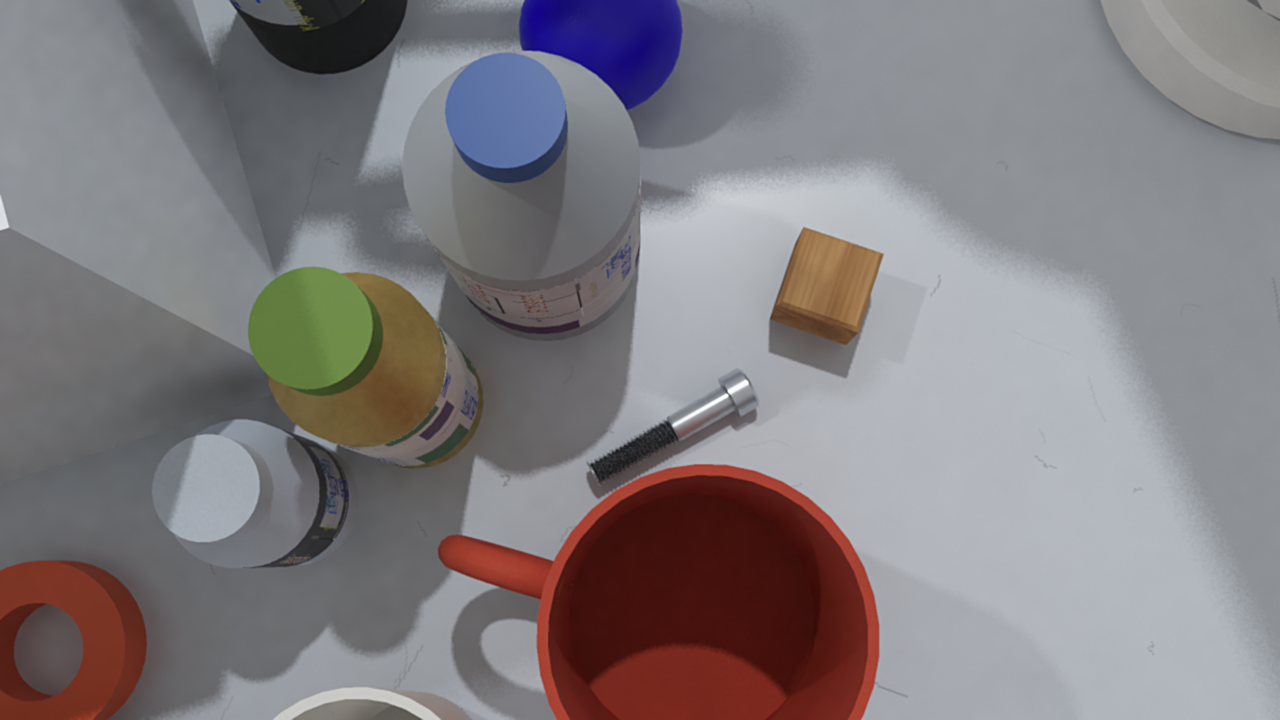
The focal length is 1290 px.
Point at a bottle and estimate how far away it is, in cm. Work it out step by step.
Position in the image: (255, 496)
Endpoints: (255, 421), (255, 567)
Size in pixels = 567 - 421 = 146 px
Actual size ≈ 4.3 cm
Distance from the camera = focal length × actual size / size in pixels = 1290 × 4.3 / 146 = 38.0 cm
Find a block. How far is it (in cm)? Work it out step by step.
Position in the image: (826, 286)
Endpoints: (811, 332), (842, 240)
Size in pixels = √((842 - 811)² + (332 - 240)²) = 97 px
Actual size ≈ 3.3 cm
Distance from the camera = focal length × actual size / size in pixels = 1290 × 3.3 / 97 = 43.9 cm
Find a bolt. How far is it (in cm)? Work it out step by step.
Position in the image: (681, 424)
Endpoints: (592, 473), (751, 385)
Size in pixels = √((751 - 592)² + (473 - 385)²) = 182 px
Actual size ≈ 6.3 cm
Distance from the camera = focal length × actual size / size in pixels = 1290 × 6.3 / 182 = 44.7 cm
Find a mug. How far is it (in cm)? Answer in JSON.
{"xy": [696, 603], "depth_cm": 44.4}
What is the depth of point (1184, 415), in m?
0.458
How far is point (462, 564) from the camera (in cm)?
36.1
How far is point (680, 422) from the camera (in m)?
0.445
